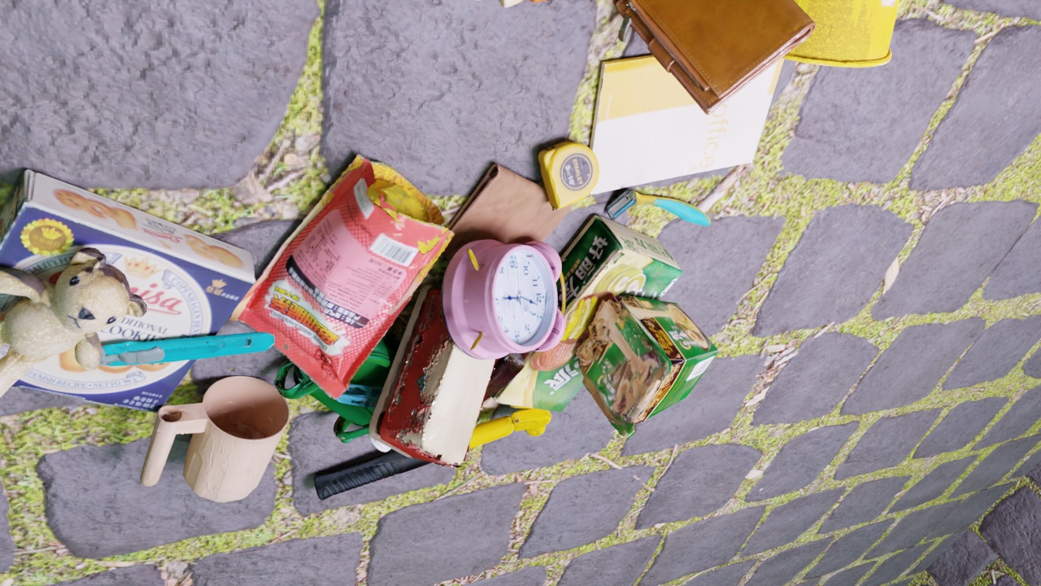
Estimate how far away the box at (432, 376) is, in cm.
74.3
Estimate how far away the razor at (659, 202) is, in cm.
81.5
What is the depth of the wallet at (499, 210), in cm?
74.8
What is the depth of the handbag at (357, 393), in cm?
78.0
